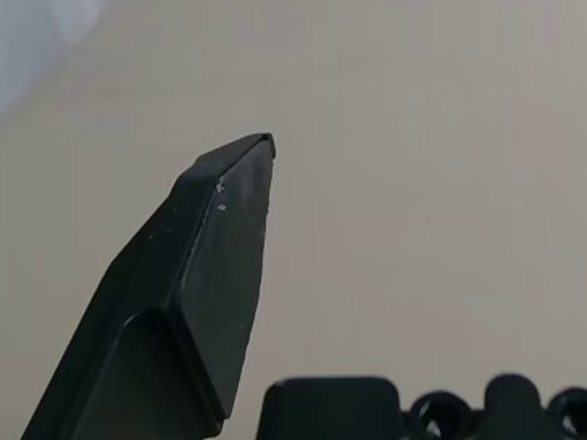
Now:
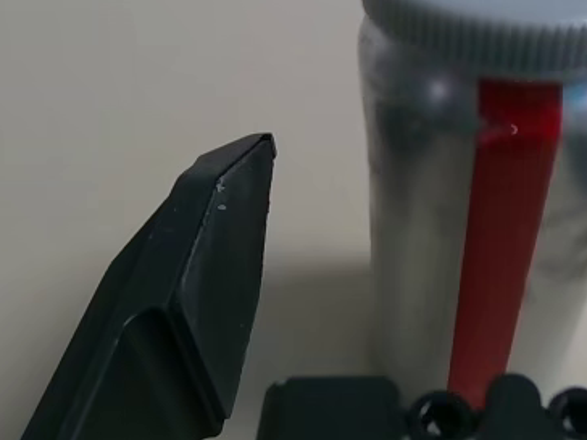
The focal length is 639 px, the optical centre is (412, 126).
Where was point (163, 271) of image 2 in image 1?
on the gripper
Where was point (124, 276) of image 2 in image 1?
on the gripper
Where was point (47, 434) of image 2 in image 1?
on the gripper
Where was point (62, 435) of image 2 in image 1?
on the gripper
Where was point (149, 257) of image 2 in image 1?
on the gripper
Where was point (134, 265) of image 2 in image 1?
on the gripper
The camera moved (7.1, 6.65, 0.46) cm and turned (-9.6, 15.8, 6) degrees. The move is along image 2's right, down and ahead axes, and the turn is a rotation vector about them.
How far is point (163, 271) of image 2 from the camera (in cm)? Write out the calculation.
Match in image 1: it moves with the camera, so can't triangulate
Depth ≈ 8.1 cm
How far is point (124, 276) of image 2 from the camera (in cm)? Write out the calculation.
Match in image 1: it moves with the camera, so can't triangulate
Depth ≈ 8.1 cm
